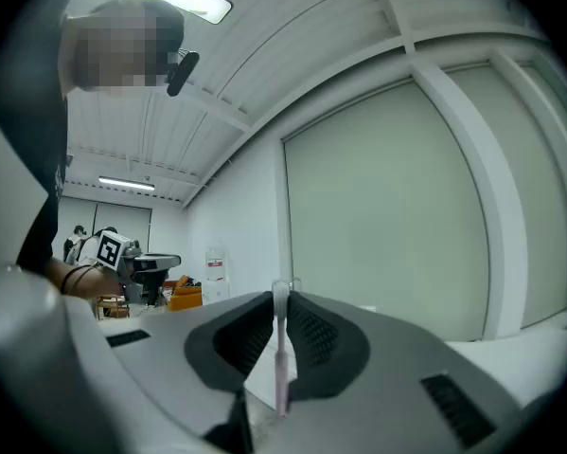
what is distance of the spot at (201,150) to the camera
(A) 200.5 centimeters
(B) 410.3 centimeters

(A)

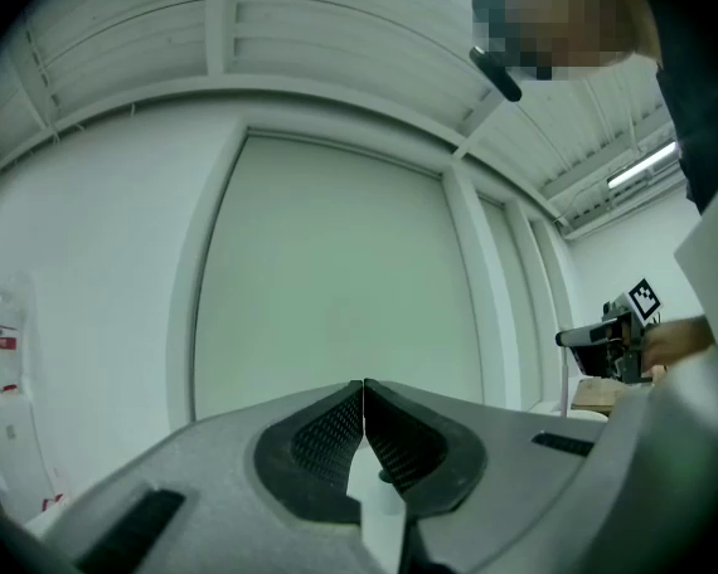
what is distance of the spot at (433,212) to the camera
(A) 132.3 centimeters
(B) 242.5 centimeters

(A)

